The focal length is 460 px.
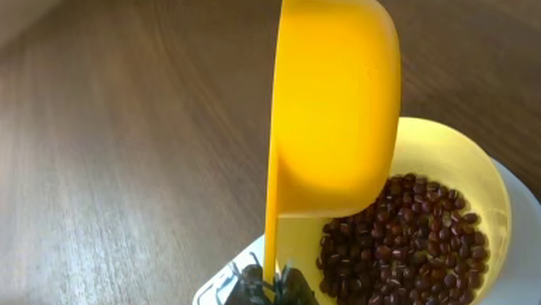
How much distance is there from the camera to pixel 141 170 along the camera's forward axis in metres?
0.474

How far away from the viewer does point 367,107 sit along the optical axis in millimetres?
100

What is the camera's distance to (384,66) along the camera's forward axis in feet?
0.337

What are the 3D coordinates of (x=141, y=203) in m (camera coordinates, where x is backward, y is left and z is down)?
(-0.446, 0.124, 0.048)

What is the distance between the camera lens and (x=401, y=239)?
257 millimetres

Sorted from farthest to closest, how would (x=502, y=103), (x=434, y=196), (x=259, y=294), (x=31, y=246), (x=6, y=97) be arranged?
1. (x=6, y=97)
2. (x=31, y=246)
3. (x=502, y=103)
4. (x=434, y=196)
5. (x=259, y=294)

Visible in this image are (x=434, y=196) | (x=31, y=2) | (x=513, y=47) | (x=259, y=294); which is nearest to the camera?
(x=259, y=294)

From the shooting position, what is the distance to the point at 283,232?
0.852ft

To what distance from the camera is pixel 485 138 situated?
321 millimetres

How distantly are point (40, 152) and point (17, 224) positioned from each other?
0.102 metres

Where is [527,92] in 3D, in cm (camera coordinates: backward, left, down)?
(-32.5, -18.7, -4.4)

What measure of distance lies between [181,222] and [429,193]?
0.739 ft

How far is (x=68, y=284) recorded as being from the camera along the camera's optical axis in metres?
0.431

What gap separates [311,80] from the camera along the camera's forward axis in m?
0.098

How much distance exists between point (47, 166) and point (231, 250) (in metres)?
0.314

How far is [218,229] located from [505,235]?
0.780ft

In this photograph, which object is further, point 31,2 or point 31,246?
point 31,2

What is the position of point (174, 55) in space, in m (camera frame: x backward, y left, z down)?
(-0.569, 0.120, -0.122)

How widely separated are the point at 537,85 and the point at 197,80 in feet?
1.110

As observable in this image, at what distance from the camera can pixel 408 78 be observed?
0.382 meters

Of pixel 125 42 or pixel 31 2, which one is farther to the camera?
pixel 31 2

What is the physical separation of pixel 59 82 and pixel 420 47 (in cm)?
52.2
